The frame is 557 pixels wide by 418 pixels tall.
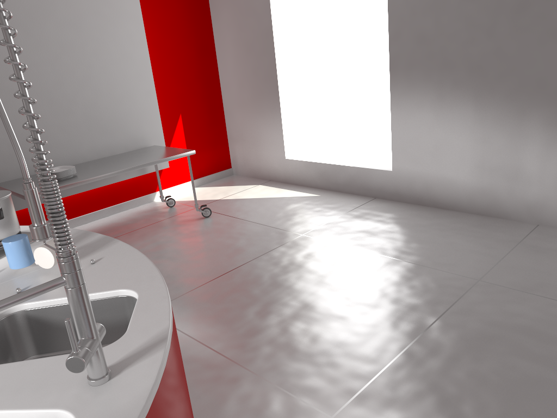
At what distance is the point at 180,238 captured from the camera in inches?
169

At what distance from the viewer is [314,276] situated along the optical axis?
334cm

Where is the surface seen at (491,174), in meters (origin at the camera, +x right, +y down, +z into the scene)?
(1.73, -0.28, 3.92)

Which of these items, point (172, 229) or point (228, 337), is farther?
point (172, 229)

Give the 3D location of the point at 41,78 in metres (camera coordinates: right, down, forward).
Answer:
(-2.06, -1.14, 4.20)

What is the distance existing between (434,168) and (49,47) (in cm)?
353

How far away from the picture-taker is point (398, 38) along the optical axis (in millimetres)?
4130

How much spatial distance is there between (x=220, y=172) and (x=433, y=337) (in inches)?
161

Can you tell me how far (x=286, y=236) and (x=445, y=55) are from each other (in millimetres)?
1959

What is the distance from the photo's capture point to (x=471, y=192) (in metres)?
4.09

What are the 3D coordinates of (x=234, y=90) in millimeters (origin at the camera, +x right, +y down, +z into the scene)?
(-533, -1430, 5803)

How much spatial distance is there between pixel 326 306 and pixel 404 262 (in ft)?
2.57

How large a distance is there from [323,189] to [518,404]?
3426 millimetres

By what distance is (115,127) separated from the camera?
4.75 m

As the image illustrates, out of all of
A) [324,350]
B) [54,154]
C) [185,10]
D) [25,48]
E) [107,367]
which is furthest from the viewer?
[185,10]

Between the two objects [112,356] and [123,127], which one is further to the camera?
[123,127]

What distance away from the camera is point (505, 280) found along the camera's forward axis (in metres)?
3.03

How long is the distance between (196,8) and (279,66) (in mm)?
1253

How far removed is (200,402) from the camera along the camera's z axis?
2248mm

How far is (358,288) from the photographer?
10.2 ft

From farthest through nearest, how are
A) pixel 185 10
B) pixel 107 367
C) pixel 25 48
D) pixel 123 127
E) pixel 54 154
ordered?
pixel 185 10, pixel 123 127, pixel 54 154, pixel 25 48, pixel 107 367

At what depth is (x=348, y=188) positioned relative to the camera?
5.01 meters

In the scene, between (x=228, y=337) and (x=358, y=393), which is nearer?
(x=358, y=393)
